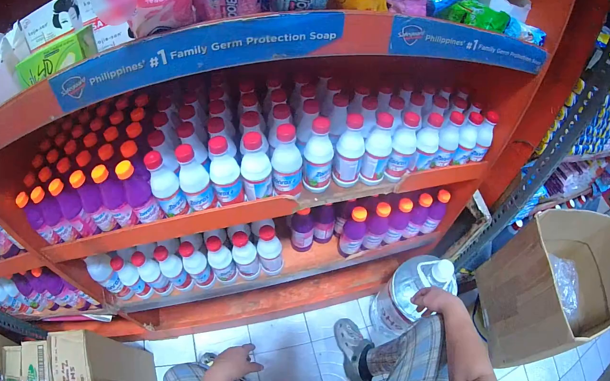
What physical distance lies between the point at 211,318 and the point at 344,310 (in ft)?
1.54

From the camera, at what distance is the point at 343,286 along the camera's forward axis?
94.1cm

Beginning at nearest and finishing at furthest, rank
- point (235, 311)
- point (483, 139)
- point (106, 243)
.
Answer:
point (106, 243) < point (483, 139) < point (235, 311)

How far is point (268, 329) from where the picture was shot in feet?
3.00

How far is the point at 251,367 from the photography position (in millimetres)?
510

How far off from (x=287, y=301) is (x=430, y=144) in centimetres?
69.3

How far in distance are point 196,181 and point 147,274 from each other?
31.9cm

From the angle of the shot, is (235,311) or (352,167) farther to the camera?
(235,311)

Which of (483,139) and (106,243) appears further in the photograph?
(483,139)

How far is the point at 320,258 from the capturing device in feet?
2.35

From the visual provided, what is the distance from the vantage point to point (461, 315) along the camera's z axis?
0.44 m

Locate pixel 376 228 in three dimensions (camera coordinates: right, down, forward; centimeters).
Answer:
(16.7, 8.8, 66.2)

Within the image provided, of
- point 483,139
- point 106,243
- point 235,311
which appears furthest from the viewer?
point 235,311

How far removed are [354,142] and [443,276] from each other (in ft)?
1.40

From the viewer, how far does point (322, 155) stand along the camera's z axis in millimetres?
428

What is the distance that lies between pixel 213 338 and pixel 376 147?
2.755 feet

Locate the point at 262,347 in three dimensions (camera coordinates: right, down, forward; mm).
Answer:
(-145, 523, 869)

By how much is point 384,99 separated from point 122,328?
99.7 centimetres

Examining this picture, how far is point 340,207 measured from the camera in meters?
0.67

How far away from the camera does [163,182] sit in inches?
15.07

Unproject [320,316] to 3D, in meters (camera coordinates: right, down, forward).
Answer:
(0.056, 0.444, 0.967)

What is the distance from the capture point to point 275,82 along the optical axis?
0.49 meters
